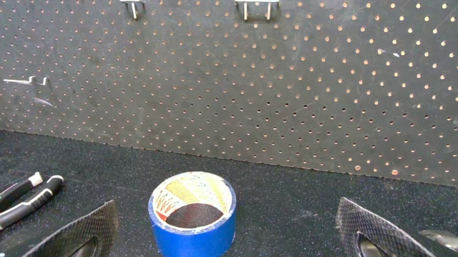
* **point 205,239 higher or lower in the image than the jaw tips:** lower
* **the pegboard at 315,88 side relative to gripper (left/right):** right
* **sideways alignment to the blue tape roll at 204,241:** 2.4 cm left
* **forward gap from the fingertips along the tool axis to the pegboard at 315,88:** 23.5 cm
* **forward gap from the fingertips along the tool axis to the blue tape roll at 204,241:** 7.3 cm
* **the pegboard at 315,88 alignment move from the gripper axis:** 11.5 cm right; 2.6 cm down
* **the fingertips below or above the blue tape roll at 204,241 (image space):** above
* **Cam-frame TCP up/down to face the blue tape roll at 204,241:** down
